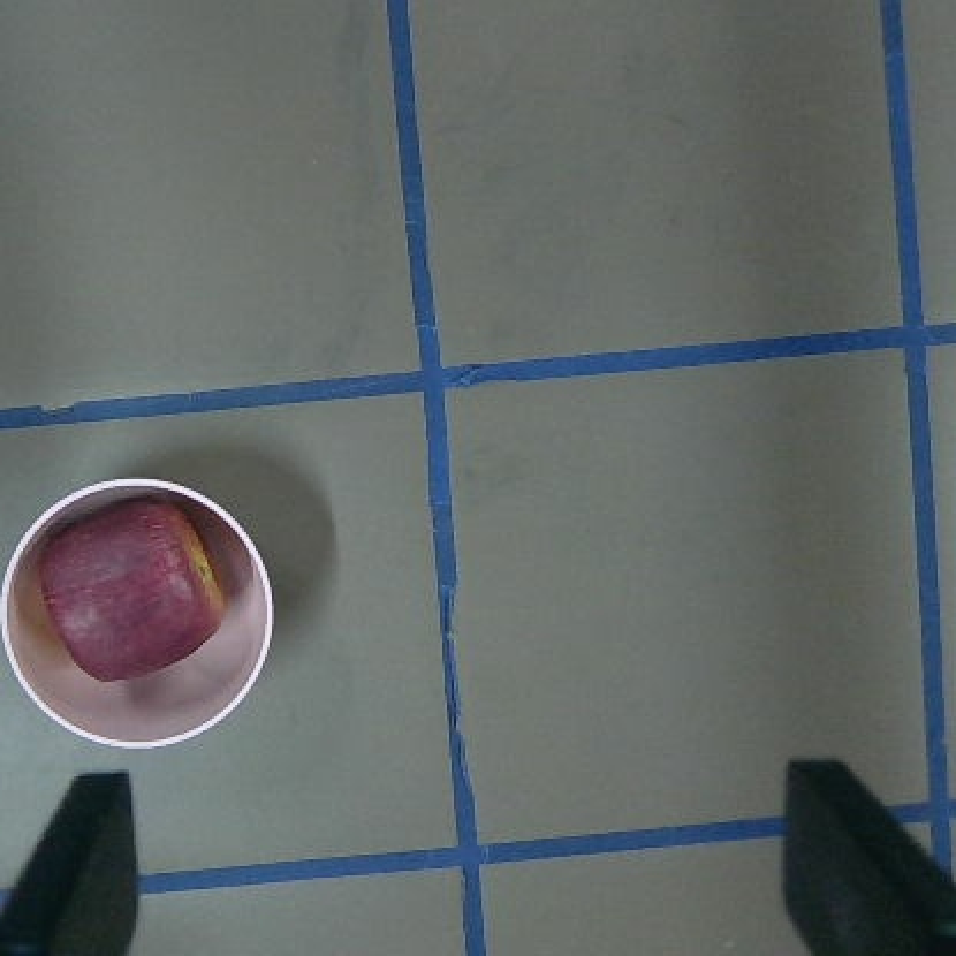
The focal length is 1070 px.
Would the apple go between two walls 10 centimeters apart? yep
In the real world, how wide is the bowl at column 171, row 703? approximately 11.9 centimeters
What is the direct line distance between the apple at column 130, row 588 and the bowl at column 171, row 703? approximately 6.4 centimeters
How far back from the lens is the bowl at column 171, row 703? approximately 49.5 centimeters
